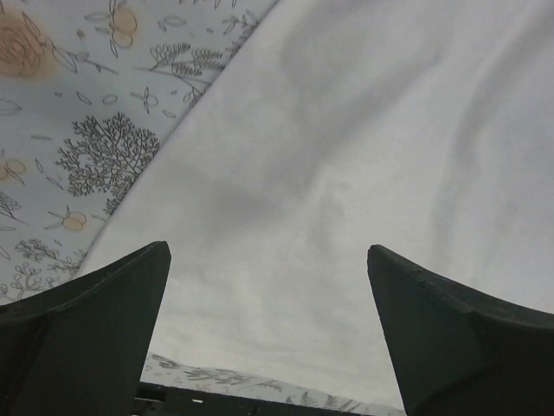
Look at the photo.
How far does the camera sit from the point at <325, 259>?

26.4 cm from the camera.

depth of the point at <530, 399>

6.1 cm or so.

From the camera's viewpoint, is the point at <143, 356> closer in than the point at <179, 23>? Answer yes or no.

yes

